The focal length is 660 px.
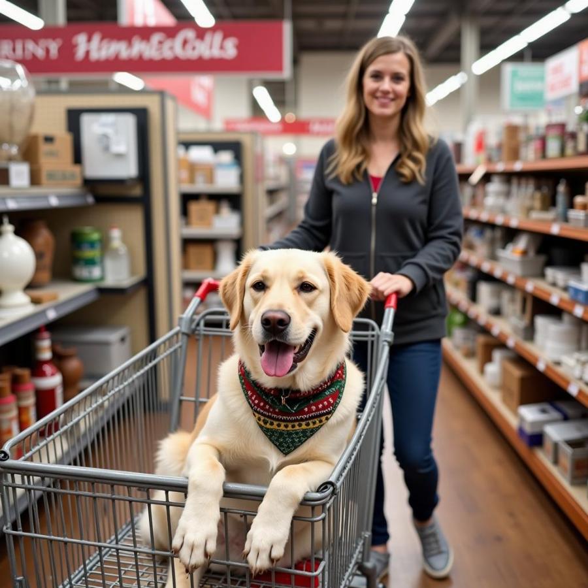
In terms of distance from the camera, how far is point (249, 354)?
1707 millimetres

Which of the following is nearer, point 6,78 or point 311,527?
point 311,527

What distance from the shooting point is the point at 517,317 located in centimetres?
431

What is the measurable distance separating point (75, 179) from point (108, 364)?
115 centimetres

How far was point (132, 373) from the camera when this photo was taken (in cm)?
221

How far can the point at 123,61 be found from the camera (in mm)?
5438

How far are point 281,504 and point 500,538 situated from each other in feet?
6.44

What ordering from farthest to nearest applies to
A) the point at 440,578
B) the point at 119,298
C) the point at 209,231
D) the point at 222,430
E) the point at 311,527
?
the point at 209,231
the point at 119,298
the point at 440,578
the point at 222,430
the point at 311,527

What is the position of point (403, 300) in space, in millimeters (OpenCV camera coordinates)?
(386, 24, 2318)

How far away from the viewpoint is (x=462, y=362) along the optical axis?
5320 mm

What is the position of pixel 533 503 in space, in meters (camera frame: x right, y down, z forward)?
(1.19, 1.04, 3.27)

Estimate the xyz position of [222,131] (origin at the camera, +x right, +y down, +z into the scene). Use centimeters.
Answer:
(-86, -196, 793)

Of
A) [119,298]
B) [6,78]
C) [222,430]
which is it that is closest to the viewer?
[222,430]

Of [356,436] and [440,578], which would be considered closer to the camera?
[356,436]

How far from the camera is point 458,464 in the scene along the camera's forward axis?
3744 mm

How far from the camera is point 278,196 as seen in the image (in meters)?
12.9

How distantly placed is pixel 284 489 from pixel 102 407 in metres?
0.97

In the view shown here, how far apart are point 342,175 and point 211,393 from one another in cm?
105

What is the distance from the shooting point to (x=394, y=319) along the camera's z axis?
2318 mm

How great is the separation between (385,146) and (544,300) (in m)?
2.18

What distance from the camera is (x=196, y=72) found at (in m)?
5.38

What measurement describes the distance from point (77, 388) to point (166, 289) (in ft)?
3.29

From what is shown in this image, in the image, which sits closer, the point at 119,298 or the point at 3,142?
the point at 3,142
